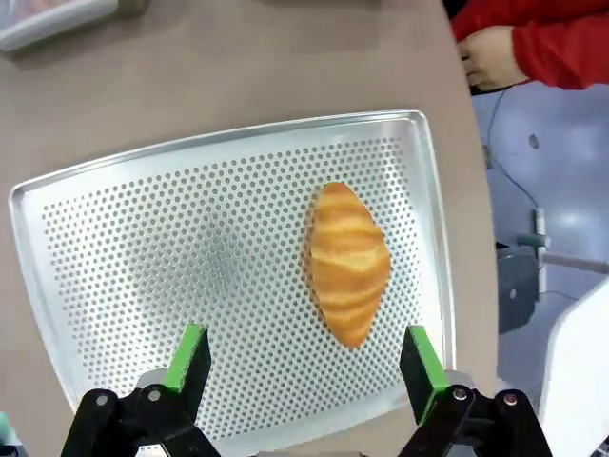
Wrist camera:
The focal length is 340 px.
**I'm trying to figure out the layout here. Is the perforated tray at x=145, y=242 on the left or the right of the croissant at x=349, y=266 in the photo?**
left

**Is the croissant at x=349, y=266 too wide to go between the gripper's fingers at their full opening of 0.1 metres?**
no

